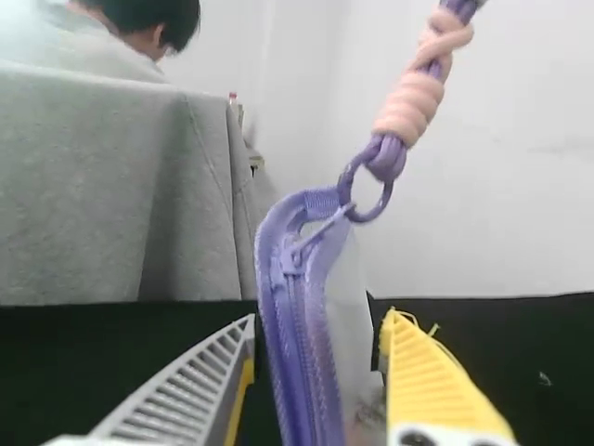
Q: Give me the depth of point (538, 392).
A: ~41.8 cm.
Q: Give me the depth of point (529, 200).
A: ~87.8 cm.
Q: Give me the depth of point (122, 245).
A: ~50.1 cm.
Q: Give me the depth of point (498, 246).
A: ~94.8 cm.
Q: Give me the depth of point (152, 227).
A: ~52.1 cm.
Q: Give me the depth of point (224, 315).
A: ~45.7 cm.
